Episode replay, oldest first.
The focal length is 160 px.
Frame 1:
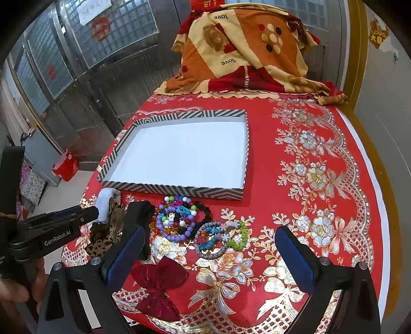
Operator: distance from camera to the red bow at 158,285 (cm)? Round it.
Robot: ~19 cm
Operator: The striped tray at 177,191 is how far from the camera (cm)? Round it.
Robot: ~27 cm
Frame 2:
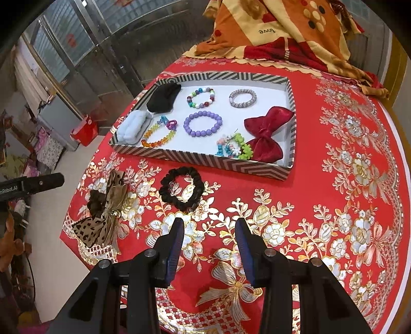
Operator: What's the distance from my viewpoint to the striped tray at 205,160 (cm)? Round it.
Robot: ~21 cm
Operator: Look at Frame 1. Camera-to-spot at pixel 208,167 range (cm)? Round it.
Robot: ~32 cm
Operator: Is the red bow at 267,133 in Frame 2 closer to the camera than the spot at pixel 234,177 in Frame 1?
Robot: Yes
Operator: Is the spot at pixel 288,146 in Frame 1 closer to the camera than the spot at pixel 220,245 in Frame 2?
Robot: No
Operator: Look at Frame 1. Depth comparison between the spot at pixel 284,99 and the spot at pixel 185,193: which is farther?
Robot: The spot at pixel 284,99
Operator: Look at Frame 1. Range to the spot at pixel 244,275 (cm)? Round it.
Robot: ~20 cm
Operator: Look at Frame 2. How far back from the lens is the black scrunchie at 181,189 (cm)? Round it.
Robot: ~23 cm
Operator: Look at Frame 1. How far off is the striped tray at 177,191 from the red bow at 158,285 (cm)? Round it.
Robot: ~16 cm
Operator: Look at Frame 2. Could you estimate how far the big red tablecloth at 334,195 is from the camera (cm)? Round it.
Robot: ~17 cm
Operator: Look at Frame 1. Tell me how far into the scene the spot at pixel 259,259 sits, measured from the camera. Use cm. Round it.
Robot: ~21 cm
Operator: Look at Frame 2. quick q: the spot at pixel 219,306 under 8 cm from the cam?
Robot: No
